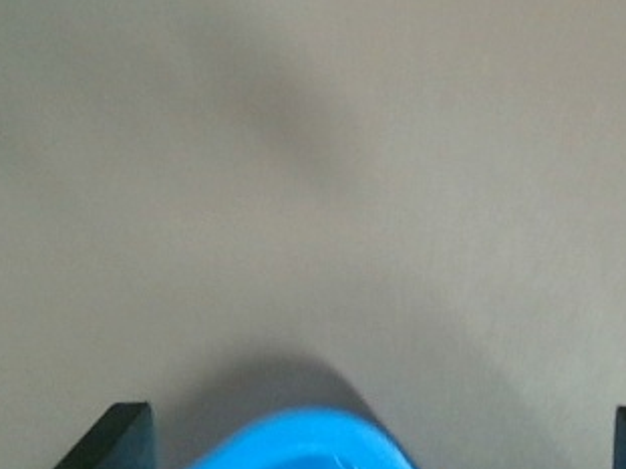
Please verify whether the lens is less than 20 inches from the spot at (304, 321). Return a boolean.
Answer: True
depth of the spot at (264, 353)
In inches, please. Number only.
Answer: 11.0
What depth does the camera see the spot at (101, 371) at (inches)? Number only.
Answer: 10.9
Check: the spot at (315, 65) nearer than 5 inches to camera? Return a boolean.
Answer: False
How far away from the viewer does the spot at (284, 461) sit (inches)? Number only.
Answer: 11.1
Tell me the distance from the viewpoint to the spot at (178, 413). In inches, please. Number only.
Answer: 11.1
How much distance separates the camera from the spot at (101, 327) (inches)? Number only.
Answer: 10.8
